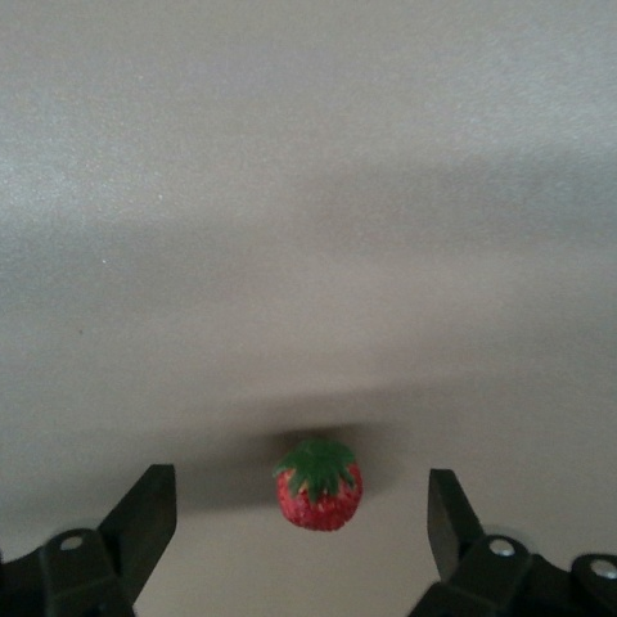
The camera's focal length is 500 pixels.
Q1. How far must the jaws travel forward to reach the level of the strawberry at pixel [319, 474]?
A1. 0.6 centimeters

